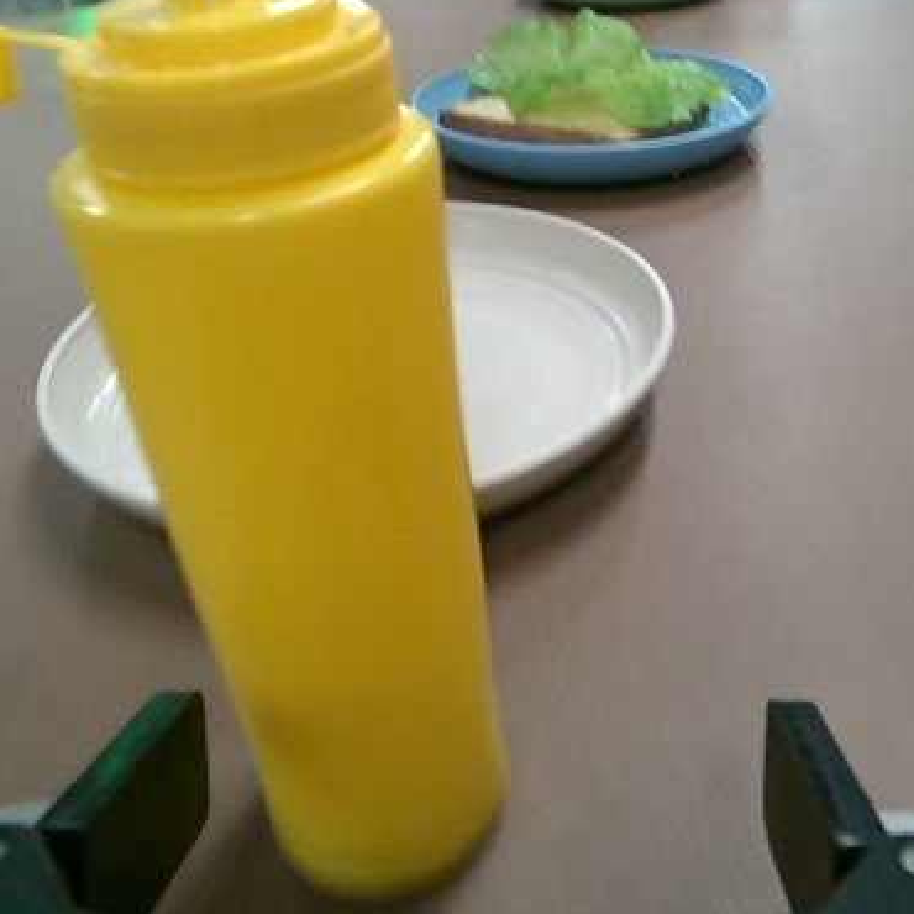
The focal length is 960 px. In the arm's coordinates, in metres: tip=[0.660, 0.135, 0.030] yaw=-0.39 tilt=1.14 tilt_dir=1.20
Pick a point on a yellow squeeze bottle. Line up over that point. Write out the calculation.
Yellow squeeze bottle: pixel (250, 206)
Going straight down, the gripper lands at: (512, 852)
Gap right in the picture ≈ -0.020 m
Gap up in the picture ≈ -0.005 m, ignoring height (the point only appears above the landing spot because of the viewpoint)
Picture right, in the arm's axes = (cos(yaw), sin(yaw)) = (cos(-0.39), sin(-0.39)) = (0.925, -0.380)
Picture up, in the arm's axes = (-sin(yaw), cos(yaw)) = (0.380, 0.925)
Move = gap right × picture right + gap up × picture up = -0.020 × (0.925, -0.380) + (-0.005) × (0.380, 0.925) = (-0.020, 0.003) m
Target = tip + move = (0.660, 0.135) + (-0.020, 0.003) = (0.640, 0.138) m
Distance to move = √((-0.020)² + 0.003²) = 0.02022 m
Lined up to begin with (within 0.02 m)? 0.02022 ≥ 0.02, so no
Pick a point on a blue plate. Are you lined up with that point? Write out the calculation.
Blue plate: pixel (663, 156)
Going straight down, the gripper lands at: (512, 852)
Gap right in the picture ≈ 0.065 m
Gap up in the picture ≈ 0.334 m
Picture right, in the arm's axes = (cos(yaw), sin(yaw)) = (cos(-0.39), sin(-0.39)) = (0.925, -0.380)
Picture up, in the arm's axes = (-sin(yaw), cos(yaw)) = (0.380, 0.925)
Move = gap right × picture right + gap up × picture up = 0.065 × (0.925, -0.380) + 0.334 × (0.380, 0.925) = (0.187, 0.284) m
Target = tip + move = (0.660, 0.135) + (0.187, 0.284) = (0.847, 0.419) m
Distance to move = √(0.187² + 0.284²) = 0.340 m
Lined up (within 0.02 m)? 0.340 ≥ 0.02, so no
